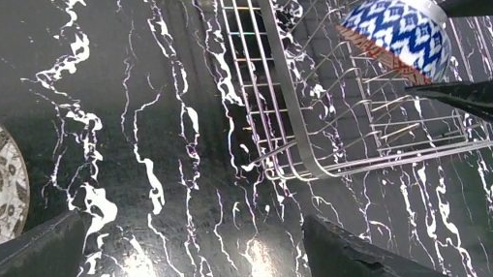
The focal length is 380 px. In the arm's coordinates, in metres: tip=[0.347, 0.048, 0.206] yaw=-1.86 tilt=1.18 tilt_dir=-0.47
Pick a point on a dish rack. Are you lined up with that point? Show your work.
Dish rack: at (330, 114)
Going straight down, the gripper lands at: (103, 253)
Error right in the picture: about 0.263 m
Error up in the picture: about 0.181 m
Picture right, in the arm's axes = (cos(yaw), sin(yaw)) = (cos(-1.86), sin(-1.86)) = (-0.285, -0.958)
Picture up, in the arm's axes = (-sin(yaw), cos(yaw)) = (0.958, -0.285)
Move = error right * picture right + error up * picture up = 0.263 * (-0.285, -0.958) + 0.181 * (0.958, -0.285) = (0.098, -0.304) m
Target = tip + move = (0.347, 0.048) + (0.098, -0.304) = (0.445, -0.256) m
Length of the move = sqrt(0.098^2 + (-0.304)^2) = 0.319 m
Lined up (within 0.02 m)? 0.319 >= 0.02, so no
